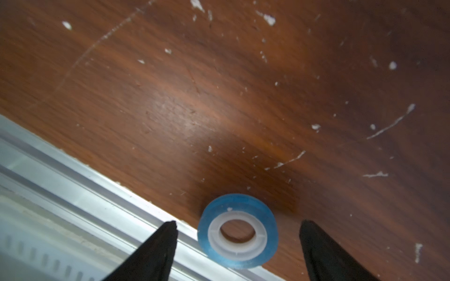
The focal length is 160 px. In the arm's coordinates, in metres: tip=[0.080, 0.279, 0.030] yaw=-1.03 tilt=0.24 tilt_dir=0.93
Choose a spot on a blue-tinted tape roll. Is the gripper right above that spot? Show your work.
Blue-tinted tape roll: at (239, 202)
Going straight down, the gripper lands at: (232, 220)
Offset right in the image ≈ 0.004 m
Offset up in the image ≈ 0.013 m
Image right, in the arm's axes = (cos(yaw), sin(yaw)) = (cos(-1.03), sin(-1.03)) = (0.515, -0.857)
Image up, in the arm's axes = (-sin(yaw), cos(yaw)) = (0.857, 0.515)
Move = offset right × image right + offset up × image up = 0.004 × (0.515, -0.857) + 0.013 × (0.857, 0.515) = (0.013, 0.003) m
Goal = tip + move = (0.080, 0.279) + (0.013, 0.003) = (0.093, 0.282) m
Distance to move = √(0.013² + 0.003²) = 0.013 m
Lined up (within 0.02 m)? 0.013 < 0.02, so yes
